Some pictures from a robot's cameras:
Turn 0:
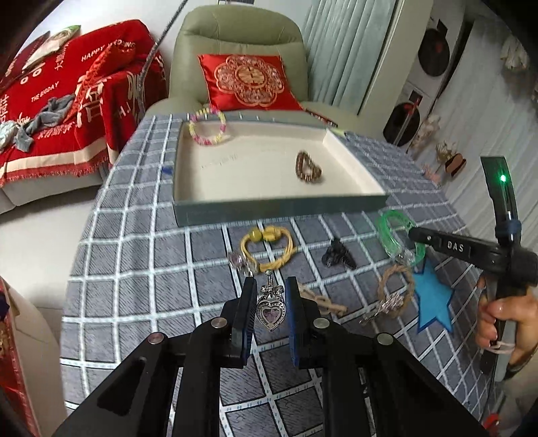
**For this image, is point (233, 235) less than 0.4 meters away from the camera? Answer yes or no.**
Yes.

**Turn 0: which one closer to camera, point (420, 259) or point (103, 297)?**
Point (103, 297).

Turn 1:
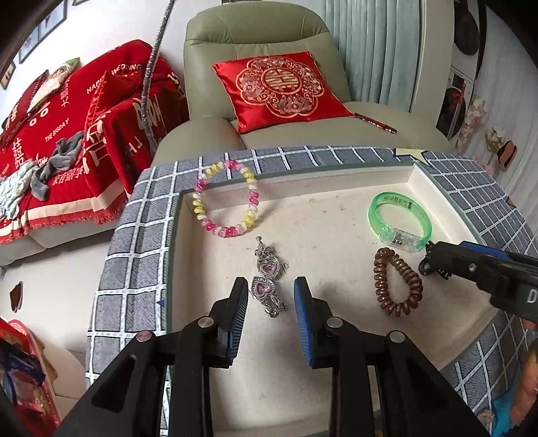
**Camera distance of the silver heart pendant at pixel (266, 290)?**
0.147 meters.

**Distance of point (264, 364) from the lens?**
0.120 meters.

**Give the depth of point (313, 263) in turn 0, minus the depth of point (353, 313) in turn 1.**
0.072 meters.

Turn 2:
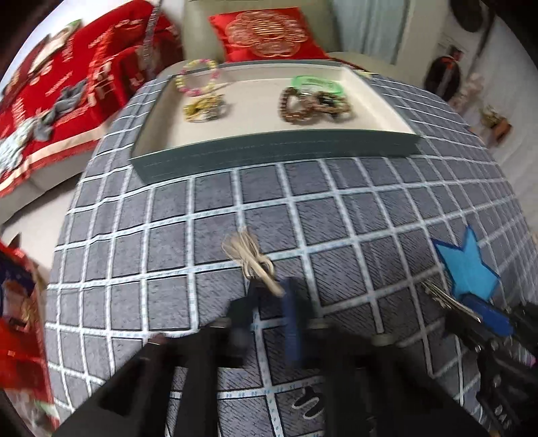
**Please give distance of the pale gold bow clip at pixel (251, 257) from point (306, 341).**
0.075 meters.

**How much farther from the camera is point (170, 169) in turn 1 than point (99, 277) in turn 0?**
0.130 meters.

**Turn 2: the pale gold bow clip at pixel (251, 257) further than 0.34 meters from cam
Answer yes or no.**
No.

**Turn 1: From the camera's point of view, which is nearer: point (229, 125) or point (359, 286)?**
Point (359, 286).

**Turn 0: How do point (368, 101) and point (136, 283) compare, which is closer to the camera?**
Point (136, 283).

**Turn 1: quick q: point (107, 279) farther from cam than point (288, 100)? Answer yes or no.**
No.

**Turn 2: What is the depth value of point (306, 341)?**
0.073 meters.

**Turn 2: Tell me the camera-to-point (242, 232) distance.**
0.147 meters.

